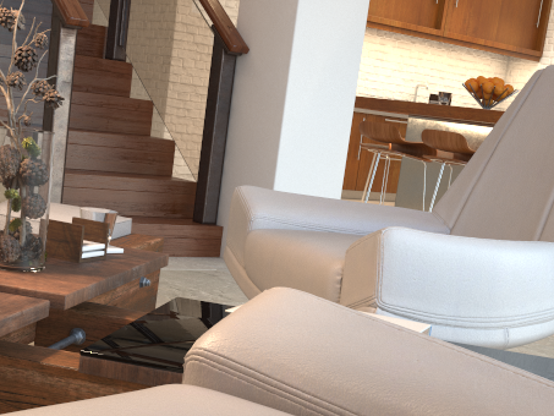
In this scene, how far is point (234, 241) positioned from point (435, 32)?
27.4 ft

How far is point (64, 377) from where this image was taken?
1.73 m

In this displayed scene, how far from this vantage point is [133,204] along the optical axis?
5.35m

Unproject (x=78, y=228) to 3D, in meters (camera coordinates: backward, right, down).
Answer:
(-2.30, -0.43, 0.04)

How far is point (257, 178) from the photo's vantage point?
5.23m

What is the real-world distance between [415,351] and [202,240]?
414 centimetres

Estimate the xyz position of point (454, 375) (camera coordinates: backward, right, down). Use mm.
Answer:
(-1173, 196, 184)

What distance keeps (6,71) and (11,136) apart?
10.8 ft

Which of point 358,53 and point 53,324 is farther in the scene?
point 358,53

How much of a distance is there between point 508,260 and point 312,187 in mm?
2703

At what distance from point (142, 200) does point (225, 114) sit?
0.59 metres

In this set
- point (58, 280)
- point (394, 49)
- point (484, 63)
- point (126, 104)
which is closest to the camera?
point (58, 280)

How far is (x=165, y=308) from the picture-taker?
2137 mm

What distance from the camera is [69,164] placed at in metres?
5.36

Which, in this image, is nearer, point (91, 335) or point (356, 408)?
point (356, 408)

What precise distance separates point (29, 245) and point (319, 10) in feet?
10.8

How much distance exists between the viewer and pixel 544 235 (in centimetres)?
294

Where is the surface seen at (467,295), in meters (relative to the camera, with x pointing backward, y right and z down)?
(-2.55, 0.45, 0.21)

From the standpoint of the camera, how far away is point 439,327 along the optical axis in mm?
2521

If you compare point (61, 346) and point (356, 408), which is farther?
point (61, 346)

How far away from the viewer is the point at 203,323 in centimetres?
204

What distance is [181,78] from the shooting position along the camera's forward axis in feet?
18.5

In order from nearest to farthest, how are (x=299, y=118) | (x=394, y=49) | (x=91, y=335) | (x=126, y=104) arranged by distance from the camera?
(x=91, y=335) < (x=299, y=118) < (x=126, y=104) < (x=394, y=49)
